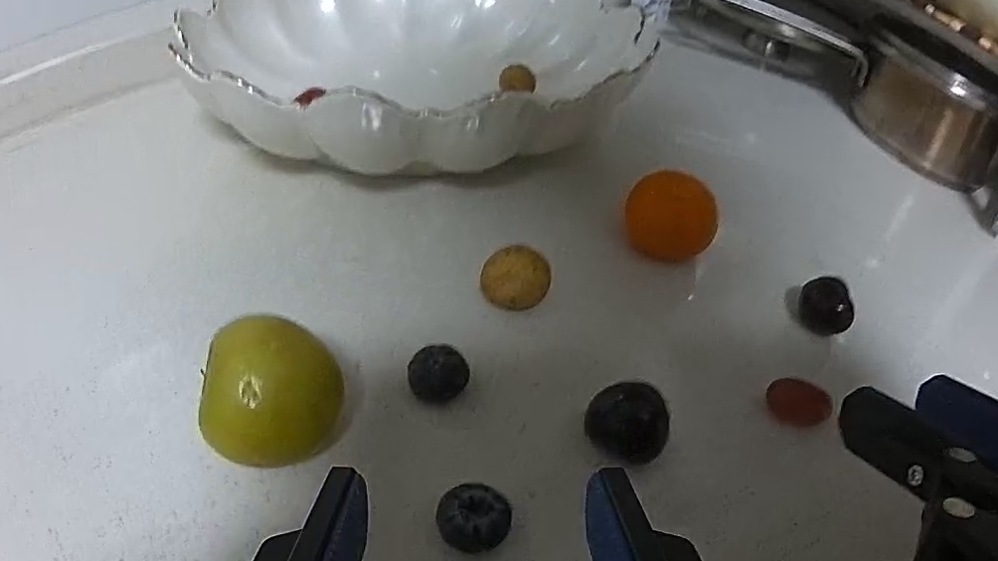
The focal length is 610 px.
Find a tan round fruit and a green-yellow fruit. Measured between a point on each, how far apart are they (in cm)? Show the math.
Tan round fruit: at (513, 281), depth ≈ 23.8 cm
Green-yellow fruit: at (270, 389), depth ≈ 16.6 cm
Offset across the image ≈ 8.1 cm
Depth offset = 23.8 - 16.6 = 7.2 cm
Distance = √(offset across the image² + depth offset²) = √(8.1² + 7.2²) = 10.8 cm
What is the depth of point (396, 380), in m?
0.222
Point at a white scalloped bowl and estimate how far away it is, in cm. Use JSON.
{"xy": [403, 48], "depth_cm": 41.4}
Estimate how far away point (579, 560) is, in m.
0.178
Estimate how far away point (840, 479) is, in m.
0.202
